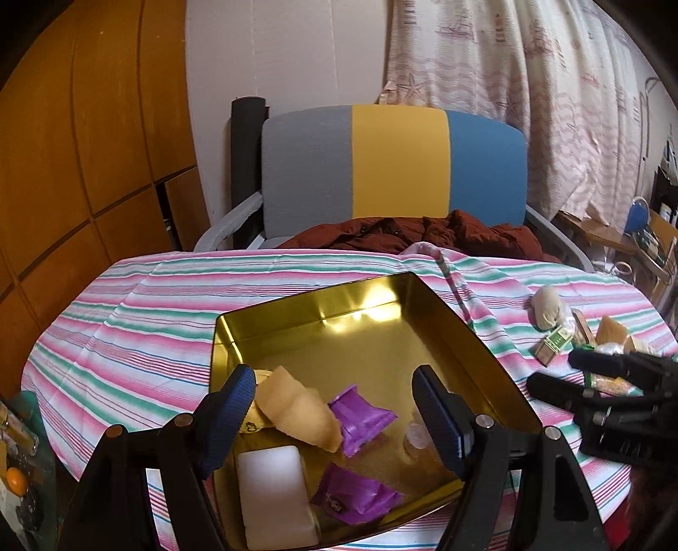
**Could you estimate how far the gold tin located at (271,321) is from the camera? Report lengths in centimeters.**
The depth is 34.0 cm.

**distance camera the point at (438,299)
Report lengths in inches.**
About 11.9 in.

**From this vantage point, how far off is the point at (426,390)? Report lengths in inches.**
3.8 in or so.

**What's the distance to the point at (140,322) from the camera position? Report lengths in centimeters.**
Roughly 38.6 cm.

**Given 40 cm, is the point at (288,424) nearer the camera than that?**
Yes

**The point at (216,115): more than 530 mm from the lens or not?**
Yes

